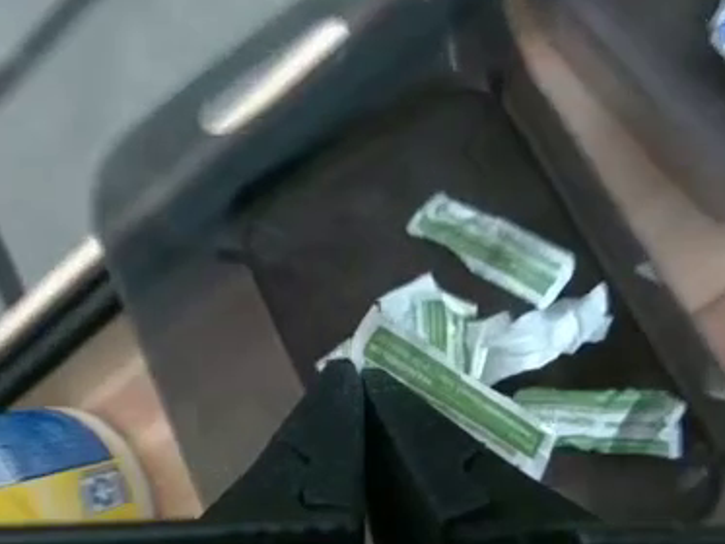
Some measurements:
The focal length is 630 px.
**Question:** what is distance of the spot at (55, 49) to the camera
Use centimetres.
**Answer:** 148.0 cm.

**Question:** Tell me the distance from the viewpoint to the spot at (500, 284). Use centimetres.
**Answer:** 23.5 cm.

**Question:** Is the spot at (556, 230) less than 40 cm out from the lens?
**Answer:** Yes.

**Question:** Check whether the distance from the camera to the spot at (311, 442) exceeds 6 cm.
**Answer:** Yes.

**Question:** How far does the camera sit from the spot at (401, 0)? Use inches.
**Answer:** 8.3 in.

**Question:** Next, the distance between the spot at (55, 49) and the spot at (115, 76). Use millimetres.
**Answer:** 222 mm.

